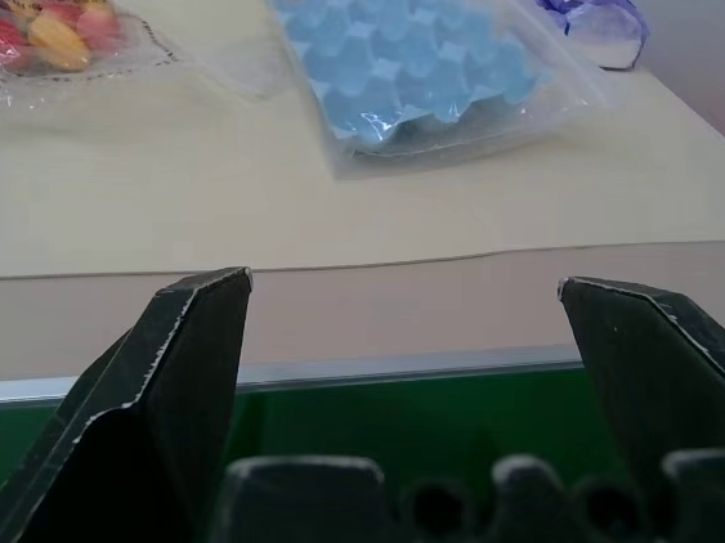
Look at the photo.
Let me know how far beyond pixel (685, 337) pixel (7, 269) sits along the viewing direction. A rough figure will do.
Roughly 158 mm farther from the camera.
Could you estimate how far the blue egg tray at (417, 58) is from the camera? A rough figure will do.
Roughly 335 mm.
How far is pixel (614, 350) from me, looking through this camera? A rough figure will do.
I'd estimate 83 mm.
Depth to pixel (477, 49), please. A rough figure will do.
Roughly 344 mm from the viewpoint.
